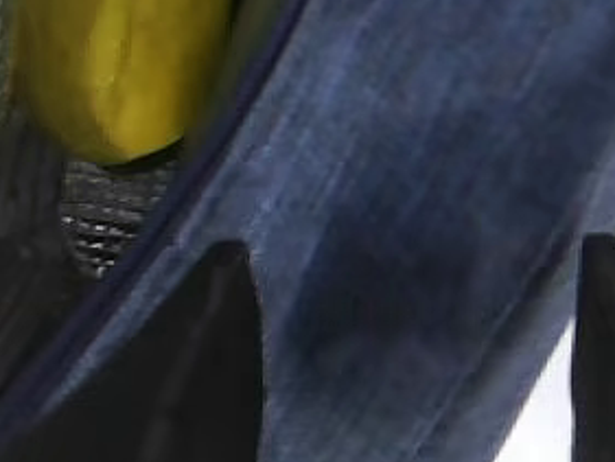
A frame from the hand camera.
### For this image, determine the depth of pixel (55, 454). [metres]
0.082 m

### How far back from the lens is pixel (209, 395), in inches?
3.9 in

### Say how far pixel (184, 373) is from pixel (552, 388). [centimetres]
23.7 cm

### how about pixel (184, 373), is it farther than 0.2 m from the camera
no

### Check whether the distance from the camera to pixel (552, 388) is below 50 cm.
yes

